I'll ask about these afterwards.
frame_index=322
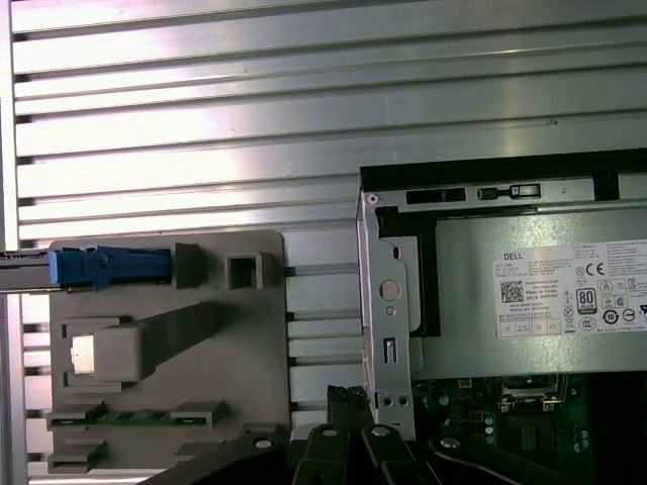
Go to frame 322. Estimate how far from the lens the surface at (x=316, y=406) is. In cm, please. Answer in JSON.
{"result_cm": 34.9}
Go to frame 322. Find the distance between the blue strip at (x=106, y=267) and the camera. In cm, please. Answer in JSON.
{"result_cm": 23.5}
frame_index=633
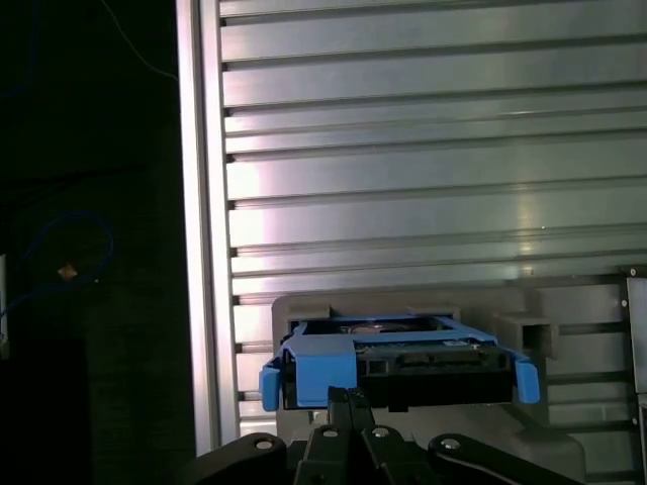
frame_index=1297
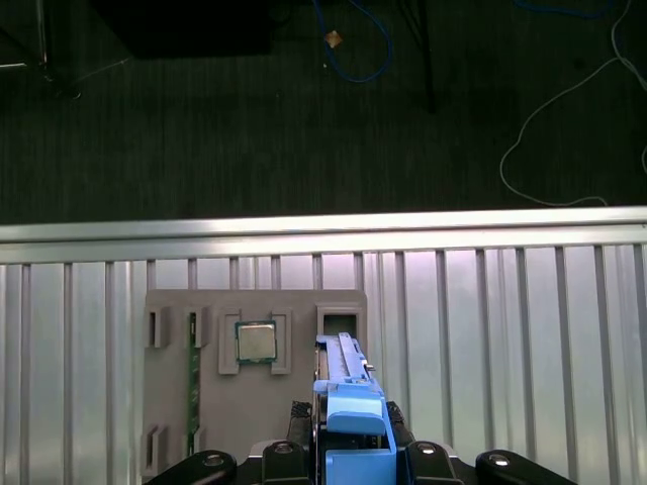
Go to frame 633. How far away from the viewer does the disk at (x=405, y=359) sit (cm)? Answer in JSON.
{"result_cm": 17.6}
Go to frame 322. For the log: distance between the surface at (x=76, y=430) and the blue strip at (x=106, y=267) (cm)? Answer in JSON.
{"result_cm": 21.7}
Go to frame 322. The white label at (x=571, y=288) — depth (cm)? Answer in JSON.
{"result_cm": 18.6}
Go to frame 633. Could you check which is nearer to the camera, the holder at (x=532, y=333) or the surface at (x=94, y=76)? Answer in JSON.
{"result": "holder at (x=532, y=333)"}
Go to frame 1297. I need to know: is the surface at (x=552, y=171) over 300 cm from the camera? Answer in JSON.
{"result": false}
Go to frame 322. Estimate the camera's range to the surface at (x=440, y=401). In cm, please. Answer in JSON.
{"result_cm": 32.1}
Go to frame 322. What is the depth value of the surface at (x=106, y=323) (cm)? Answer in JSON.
{"result_cm": 34.9}
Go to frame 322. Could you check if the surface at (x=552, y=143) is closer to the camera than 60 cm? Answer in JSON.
{"result": true}
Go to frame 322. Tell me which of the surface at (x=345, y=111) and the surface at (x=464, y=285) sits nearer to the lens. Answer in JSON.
{"result": "surface at (x=464, y=285)"}
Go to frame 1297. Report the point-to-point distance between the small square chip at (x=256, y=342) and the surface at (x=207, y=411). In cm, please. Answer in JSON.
{"result_cm": 8.1}
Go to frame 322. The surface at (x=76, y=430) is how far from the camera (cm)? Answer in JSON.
{"result_cm": 35.6}
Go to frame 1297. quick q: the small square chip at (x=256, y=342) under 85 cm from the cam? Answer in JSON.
{"result": true}
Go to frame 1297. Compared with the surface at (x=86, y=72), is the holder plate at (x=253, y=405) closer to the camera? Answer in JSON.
{"result": true}
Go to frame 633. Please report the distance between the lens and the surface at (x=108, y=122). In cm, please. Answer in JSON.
{"result_cm": 116.9}
